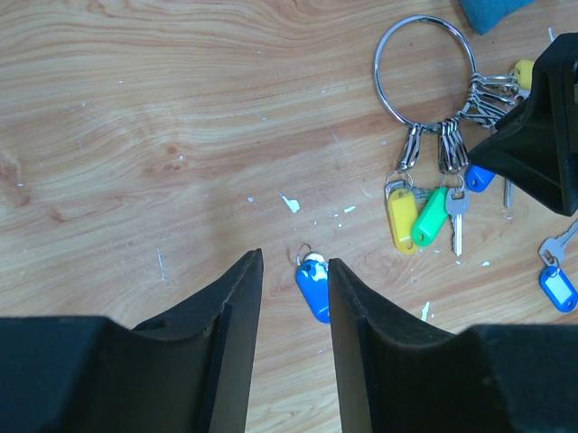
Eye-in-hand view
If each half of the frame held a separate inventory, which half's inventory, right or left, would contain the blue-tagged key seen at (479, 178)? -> right
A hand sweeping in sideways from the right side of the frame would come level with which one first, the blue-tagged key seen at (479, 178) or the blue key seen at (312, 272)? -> the blue-tagged key
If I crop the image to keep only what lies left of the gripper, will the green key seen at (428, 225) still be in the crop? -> no
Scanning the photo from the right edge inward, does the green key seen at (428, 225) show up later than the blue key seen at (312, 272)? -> no
